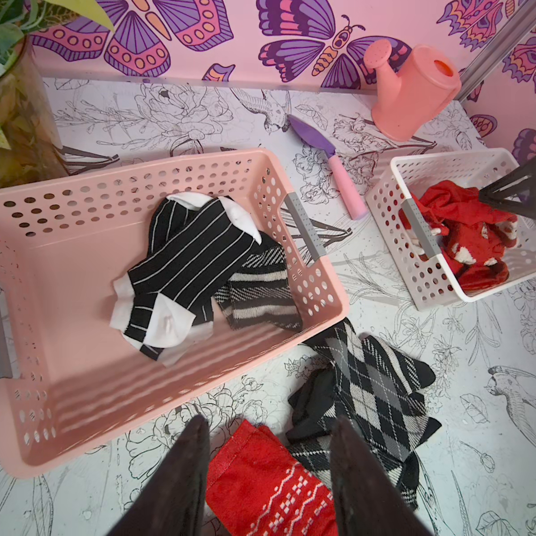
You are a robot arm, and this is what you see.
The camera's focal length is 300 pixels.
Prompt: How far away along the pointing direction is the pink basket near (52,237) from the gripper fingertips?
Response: 23cm.

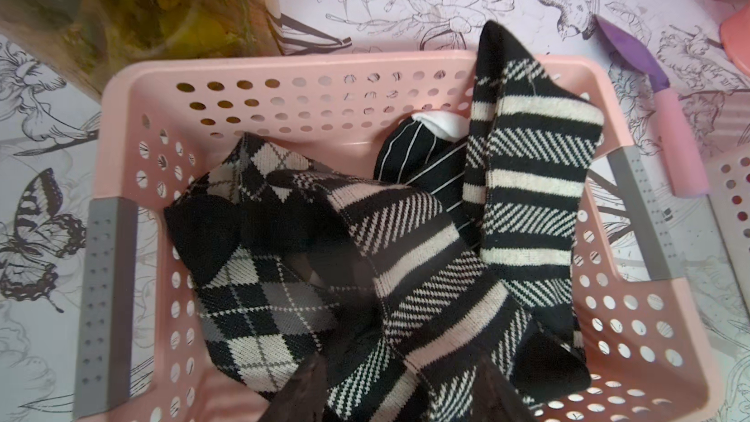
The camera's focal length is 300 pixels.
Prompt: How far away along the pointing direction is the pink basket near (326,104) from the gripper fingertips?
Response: 14cm.

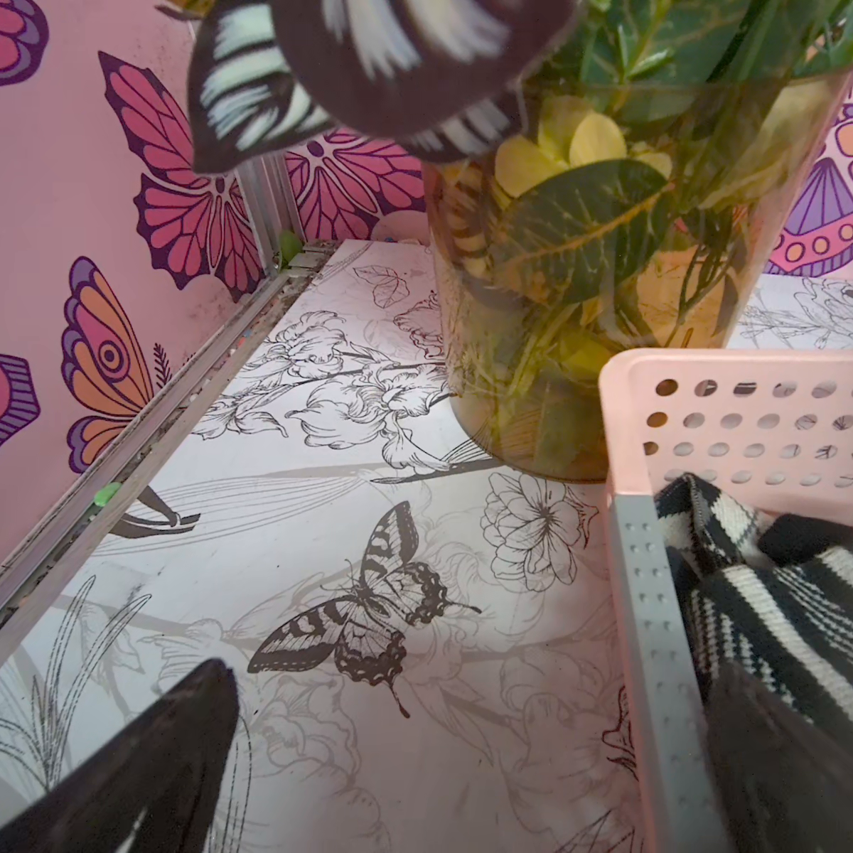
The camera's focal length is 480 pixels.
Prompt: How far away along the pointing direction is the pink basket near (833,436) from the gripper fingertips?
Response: 11cm.

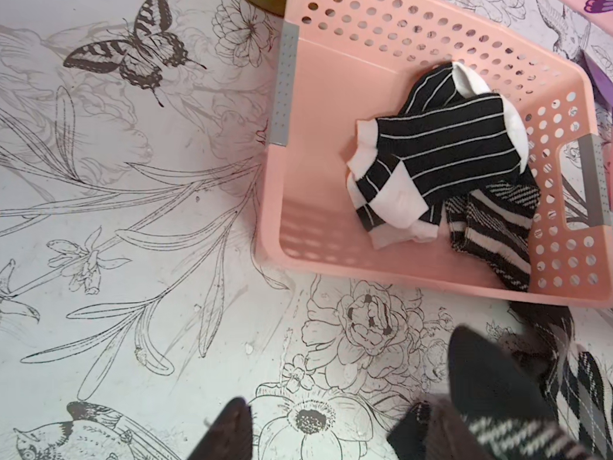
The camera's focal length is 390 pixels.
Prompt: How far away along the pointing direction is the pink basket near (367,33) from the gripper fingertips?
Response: 30cm.

